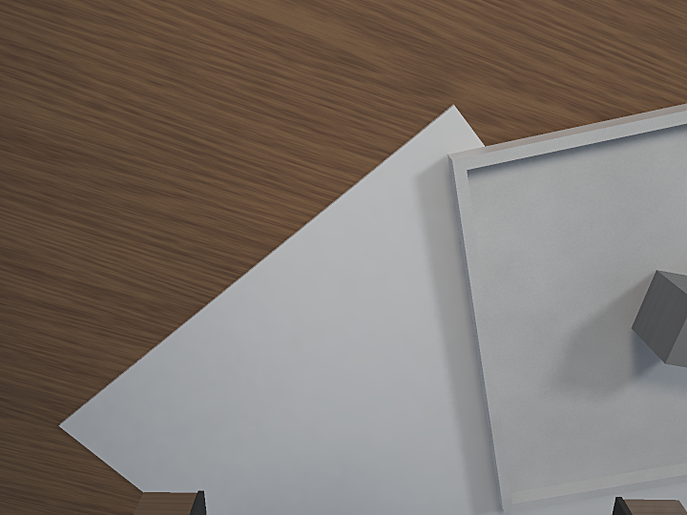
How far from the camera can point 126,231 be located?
0.786 ft

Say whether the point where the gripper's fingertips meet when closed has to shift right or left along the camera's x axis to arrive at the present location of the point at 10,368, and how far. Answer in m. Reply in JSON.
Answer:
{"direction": "left", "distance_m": 0.165}

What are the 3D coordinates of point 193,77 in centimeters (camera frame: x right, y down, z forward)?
(-5.6, -6.7, 21.7)

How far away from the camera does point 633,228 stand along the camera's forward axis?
0.236m

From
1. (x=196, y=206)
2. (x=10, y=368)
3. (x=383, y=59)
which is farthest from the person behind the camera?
(x=10, y=368)

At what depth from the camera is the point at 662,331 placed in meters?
0.232

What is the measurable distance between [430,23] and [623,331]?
155mm

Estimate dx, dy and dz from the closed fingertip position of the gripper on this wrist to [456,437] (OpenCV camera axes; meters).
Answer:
(0.042, 0.036, 0.164)

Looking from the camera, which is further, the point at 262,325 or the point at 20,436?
the point at 20,436

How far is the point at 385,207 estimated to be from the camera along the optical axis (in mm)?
234

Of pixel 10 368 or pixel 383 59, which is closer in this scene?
pixel 383 59

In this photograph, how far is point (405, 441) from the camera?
0.279 m

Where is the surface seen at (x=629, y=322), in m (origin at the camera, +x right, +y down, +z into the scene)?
(0.124, 0.028, 0.252)

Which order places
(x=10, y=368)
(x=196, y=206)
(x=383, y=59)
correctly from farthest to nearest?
(x=10, y=368)
(x=196, y=206)
(x=383, y=59)

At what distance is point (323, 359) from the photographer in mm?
261

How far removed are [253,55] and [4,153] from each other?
10.6 cm

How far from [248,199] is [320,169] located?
1.25 inches

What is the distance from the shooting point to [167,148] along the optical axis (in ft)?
0.743

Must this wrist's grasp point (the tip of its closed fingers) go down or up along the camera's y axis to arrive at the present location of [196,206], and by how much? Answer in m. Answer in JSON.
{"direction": "up", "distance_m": 0.072}

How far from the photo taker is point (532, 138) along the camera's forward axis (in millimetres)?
221

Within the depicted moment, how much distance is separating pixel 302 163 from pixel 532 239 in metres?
0.099

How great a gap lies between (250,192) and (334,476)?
5.86 inches

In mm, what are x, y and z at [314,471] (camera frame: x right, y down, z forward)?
(-14, 106, 286)

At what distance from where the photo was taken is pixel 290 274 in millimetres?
245

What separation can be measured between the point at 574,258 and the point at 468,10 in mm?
108

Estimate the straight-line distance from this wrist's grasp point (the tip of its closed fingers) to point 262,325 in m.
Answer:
0.149
